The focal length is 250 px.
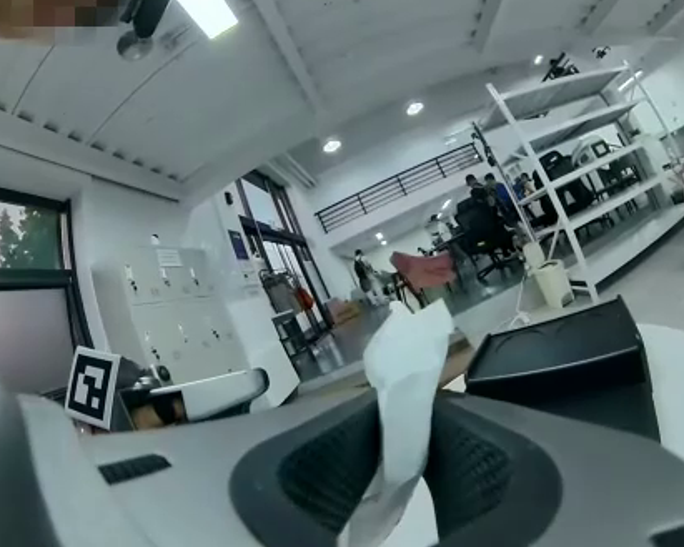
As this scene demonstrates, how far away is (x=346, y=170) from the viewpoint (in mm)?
4780

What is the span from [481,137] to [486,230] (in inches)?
54.56

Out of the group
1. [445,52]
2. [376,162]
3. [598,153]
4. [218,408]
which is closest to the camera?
[218,408]

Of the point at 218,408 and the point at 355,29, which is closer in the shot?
the point at 218,408

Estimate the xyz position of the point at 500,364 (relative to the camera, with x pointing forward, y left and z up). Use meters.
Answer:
(0.327, -0.237, -0.146)

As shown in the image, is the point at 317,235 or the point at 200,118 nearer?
the point at 200,118

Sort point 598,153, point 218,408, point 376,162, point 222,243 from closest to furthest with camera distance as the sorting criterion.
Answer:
1. point 218,408
2. point 598,153
3. point 222,243
4. point 376,162

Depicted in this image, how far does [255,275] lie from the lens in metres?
3.858

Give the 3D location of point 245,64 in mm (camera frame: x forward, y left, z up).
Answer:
(1681, 871, 1677)

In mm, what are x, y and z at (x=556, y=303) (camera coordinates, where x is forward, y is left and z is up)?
(1704, -1858, -294)

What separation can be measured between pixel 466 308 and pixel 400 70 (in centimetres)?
267.4

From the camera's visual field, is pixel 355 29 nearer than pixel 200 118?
Yes

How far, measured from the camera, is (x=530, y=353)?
0.303 meters

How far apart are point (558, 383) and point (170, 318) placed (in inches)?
84.09

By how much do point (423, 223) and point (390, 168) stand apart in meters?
1.325

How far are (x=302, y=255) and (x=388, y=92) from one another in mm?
3387

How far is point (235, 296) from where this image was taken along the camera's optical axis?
3208mm

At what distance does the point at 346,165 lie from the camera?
4764 millimetres

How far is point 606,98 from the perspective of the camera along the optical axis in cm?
157.5

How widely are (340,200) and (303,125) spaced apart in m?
2.506

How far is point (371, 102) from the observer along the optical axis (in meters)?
2.341

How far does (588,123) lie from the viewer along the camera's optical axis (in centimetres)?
144.6

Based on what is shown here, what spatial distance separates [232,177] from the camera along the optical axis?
107.85 inches
